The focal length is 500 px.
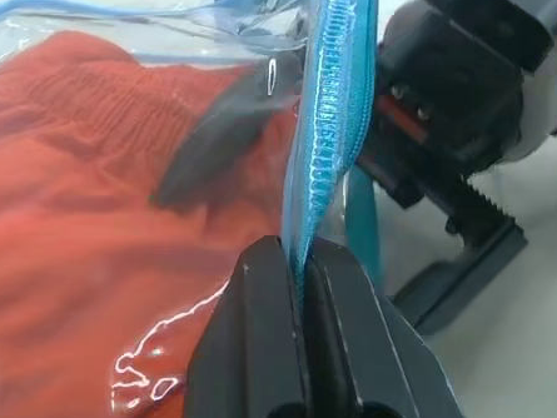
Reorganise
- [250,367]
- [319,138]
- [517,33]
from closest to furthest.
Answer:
[250,367] → [319,138] → [517,33]

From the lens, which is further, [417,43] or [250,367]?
[417,43]

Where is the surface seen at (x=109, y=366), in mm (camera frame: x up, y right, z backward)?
(-33, -35, -99)

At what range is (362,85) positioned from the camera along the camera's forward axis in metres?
0.10

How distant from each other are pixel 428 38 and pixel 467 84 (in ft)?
0.06

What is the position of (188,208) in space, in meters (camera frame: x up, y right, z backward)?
(0.000, -0.025, -0.133)

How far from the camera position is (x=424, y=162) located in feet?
0.56

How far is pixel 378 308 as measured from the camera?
7.0 cm

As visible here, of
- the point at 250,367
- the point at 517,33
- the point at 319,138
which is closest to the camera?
the point at 250,367

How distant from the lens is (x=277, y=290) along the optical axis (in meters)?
0.07

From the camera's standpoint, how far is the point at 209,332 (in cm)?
6.7

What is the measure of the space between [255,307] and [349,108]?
0.156ft

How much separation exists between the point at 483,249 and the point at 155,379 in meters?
0.12

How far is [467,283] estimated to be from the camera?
166mm

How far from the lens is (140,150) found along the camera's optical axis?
0.491 feet

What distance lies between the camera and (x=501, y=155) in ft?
0.56

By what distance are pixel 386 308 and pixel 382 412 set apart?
0.02 metres

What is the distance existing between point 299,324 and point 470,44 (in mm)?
106

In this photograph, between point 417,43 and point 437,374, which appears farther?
point 417,43

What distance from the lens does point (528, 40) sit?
12.5cm

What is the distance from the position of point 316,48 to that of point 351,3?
0.046 ft

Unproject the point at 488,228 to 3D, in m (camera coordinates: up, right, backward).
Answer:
(-0.007, 0.069, -0.170)

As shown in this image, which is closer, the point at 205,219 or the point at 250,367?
the point at 250,367
